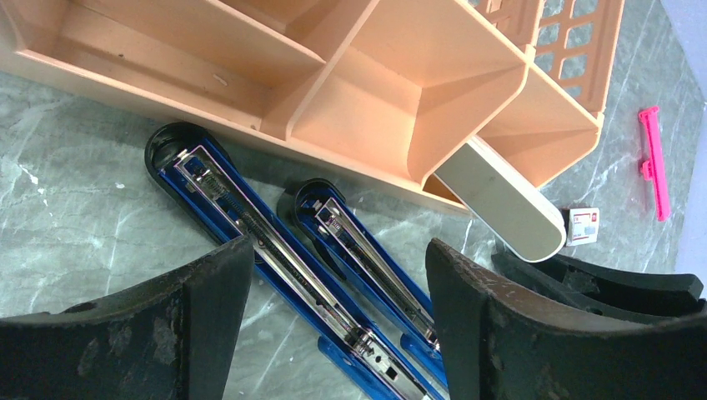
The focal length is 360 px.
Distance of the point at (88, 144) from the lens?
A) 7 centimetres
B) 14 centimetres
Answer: B) 14 centimetres
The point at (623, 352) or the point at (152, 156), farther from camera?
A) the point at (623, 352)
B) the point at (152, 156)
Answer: B) the point at (152, 156)
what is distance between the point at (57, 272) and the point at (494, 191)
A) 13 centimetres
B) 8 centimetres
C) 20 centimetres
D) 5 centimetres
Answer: C) 20 centimetres
